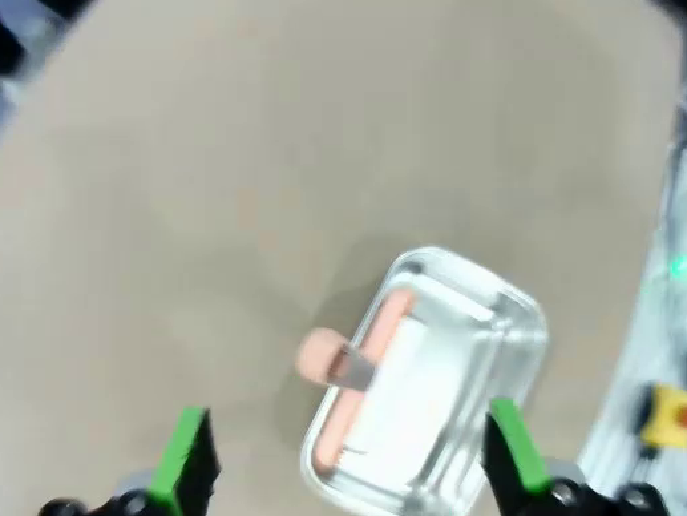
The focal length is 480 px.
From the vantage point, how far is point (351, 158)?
38.6 centimetres

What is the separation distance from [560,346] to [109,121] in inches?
16.90

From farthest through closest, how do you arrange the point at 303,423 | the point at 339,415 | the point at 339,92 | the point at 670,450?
the point at 670,450, the point at 339,92, the point at 303,423, the point at 339,415

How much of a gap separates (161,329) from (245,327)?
2.53 inches

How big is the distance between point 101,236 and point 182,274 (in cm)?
7.4

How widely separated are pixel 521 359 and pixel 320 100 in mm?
261

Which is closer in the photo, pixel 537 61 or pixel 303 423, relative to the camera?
pixel 303 423

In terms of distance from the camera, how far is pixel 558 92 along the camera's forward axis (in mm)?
433

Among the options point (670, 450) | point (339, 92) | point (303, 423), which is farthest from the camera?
point (670, 450)

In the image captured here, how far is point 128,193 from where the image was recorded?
13.89 inches

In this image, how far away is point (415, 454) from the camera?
35.7cm

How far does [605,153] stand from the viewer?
16.93 inches

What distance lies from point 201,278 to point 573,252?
0.32 meters

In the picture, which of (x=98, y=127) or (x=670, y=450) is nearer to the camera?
(x=98, y=127)

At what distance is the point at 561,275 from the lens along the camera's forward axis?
40.0 cm

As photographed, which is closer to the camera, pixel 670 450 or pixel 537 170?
pixel 537 170

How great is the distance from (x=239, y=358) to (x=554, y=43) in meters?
0.44

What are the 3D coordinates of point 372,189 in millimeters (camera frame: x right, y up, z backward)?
(23, 55, -384)

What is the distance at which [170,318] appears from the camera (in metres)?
0.34

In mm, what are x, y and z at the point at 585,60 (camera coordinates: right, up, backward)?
(261, 216, -448)

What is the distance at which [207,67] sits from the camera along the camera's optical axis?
1.244 ft

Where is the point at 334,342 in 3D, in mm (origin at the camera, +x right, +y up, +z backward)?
(-4, -36, -204)

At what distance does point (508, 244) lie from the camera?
0.40 metres
